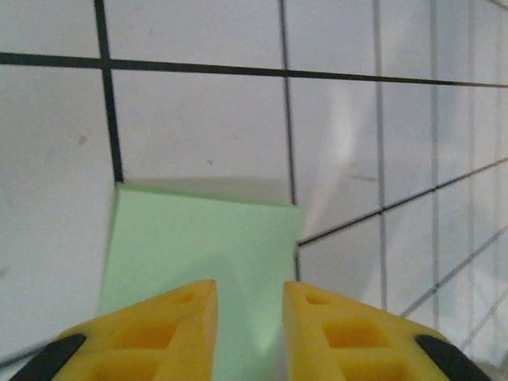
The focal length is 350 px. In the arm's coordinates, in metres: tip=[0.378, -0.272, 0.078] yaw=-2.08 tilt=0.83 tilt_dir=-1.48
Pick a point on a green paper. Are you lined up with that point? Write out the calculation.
Green paper: pixel (175, 238)
Spot straight below the gripper: (137, 248)
Offset right in the image ~ 0.019 m
Offset up in the image ~ 0.001 m
Image right, in the arm's axes = (cos(yaw), sin(yaw)) = (cos(-2.08), sin(-2.08)) = (-0.487, -0.873)
Image up, in the arm's axes = (-sin(yaw), cos(yaw)) = (0.873, -0.487)
Move = offset right * image right + offset up * image up = 0.019 * (-0.487, -0.873) + 0.001 * (0.873, -0.487) = (-0.008, -0.017) m
New position = tip + move = (0.378, -0.272) + (-0.008, -0.017) = (0.370, -0.289) m
Distance to move = sqrt((-0.008)**2 + (-0.017)**2) = 0.019 m
Lined up (within 0.02 m)? 0.019 < 0.02, so yes
